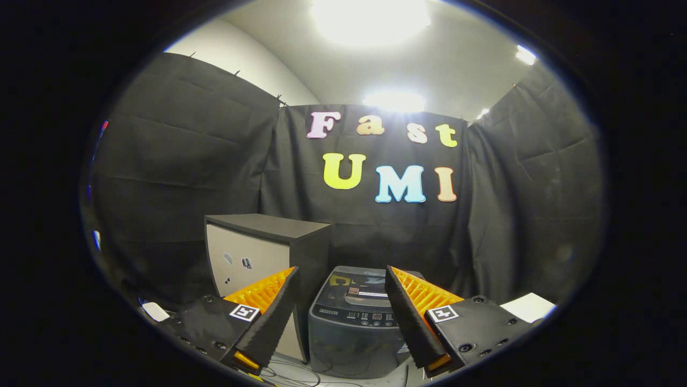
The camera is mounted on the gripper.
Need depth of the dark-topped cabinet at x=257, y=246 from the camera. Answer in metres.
0.421m.
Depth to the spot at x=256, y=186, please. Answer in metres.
1.199m.
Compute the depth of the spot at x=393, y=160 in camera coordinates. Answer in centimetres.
125.8cm.
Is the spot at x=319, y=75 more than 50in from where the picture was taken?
Yes.
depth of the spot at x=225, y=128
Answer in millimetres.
866mm.
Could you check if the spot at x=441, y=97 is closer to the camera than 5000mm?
Yes.
